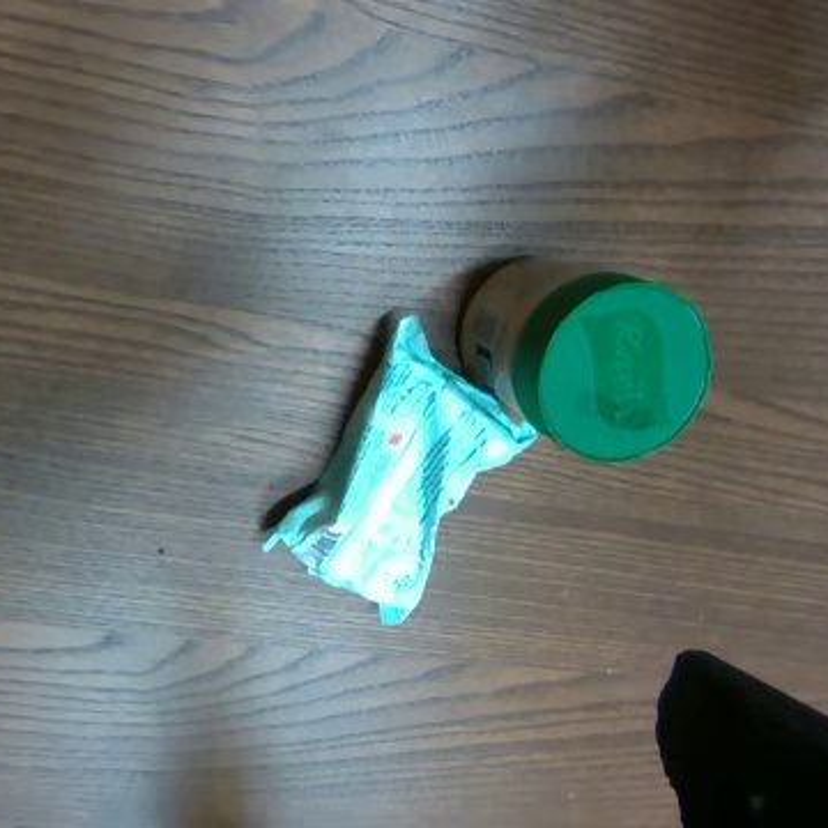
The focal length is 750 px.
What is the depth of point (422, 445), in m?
0.312
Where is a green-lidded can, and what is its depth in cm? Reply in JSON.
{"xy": [587, 346], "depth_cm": 25.4}
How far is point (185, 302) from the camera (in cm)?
31.5
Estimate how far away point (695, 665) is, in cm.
8.9
